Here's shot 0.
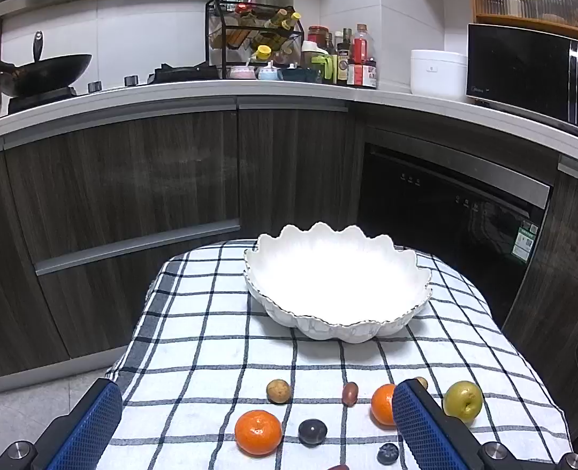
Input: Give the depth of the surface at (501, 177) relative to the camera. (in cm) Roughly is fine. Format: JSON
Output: {"answer_cm": 62}
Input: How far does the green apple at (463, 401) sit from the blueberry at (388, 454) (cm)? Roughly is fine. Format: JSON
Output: {"answer_cm": 10}
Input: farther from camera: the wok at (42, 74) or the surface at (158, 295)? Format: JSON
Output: {"answer": "wok at (42, 74)"}
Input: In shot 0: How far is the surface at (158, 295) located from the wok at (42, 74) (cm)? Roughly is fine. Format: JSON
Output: {"answer_cm": 73}
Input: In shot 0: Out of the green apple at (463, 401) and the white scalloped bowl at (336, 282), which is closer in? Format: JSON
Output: {"answer": "green apple"}
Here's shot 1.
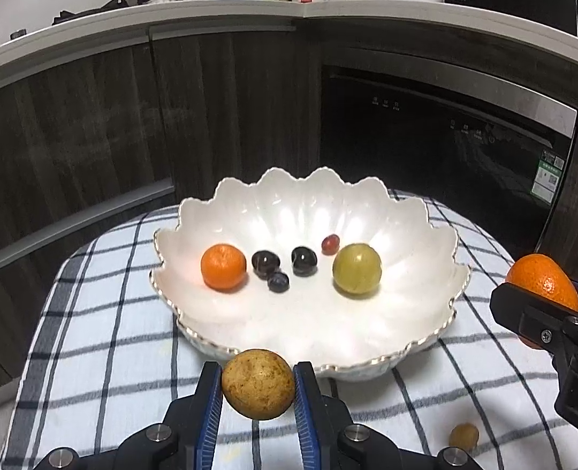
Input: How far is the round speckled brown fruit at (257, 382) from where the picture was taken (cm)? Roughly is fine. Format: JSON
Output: {"answer_cm": 10}
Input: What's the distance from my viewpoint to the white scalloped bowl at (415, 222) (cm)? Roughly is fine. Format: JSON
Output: {"answer_cm": 34}
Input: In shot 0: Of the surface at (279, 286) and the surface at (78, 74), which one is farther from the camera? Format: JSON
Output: {"answer": "surface at (78, 74)"}
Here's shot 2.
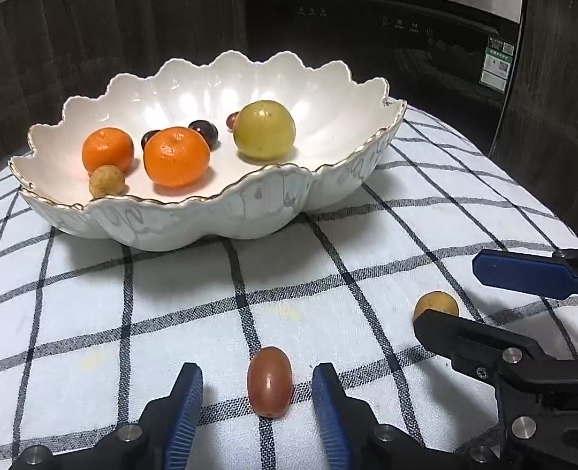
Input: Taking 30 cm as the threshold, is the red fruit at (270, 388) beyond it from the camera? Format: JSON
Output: {"answer": false}
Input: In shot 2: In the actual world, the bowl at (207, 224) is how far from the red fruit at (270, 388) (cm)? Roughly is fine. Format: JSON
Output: {"answer_cm": 8}
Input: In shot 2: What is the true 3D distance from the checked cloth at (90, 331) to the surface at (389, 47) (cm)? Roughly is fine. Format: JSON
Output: {"answer_cm": 61}
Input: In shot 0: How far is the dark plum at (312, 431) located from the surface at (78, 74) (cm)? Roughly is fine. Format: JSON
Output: {"answer_cm": 109}
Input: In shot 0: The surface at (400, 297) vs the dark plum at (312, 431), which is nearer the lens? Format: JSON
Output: {"answer": "dark plum at (312, 431)"}
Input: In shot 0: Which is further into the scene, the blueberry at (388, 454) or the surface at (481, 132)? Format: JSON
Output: {"answer": "surface at (481, 132)"}
